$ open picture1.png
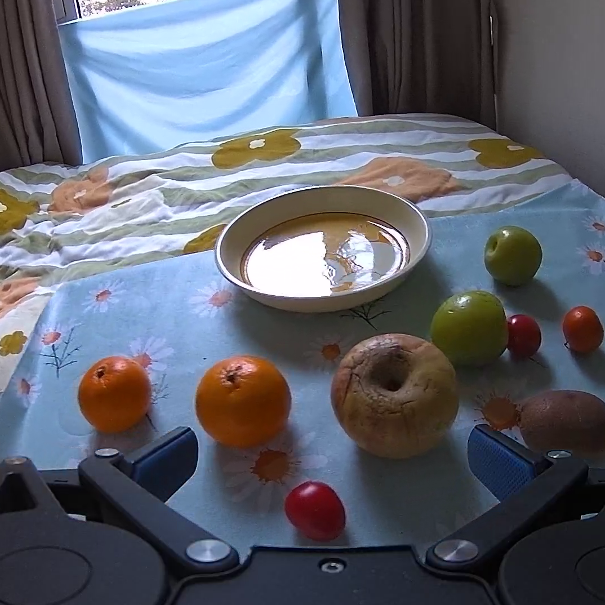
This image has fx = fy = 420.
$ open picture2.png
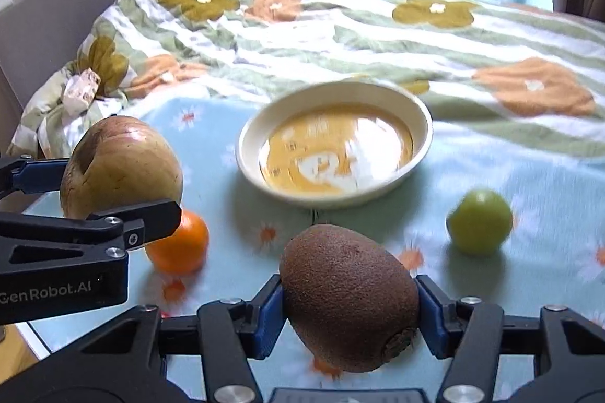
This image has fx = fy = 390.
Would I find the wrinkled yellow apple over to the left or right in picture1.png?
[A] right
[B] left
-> [A]
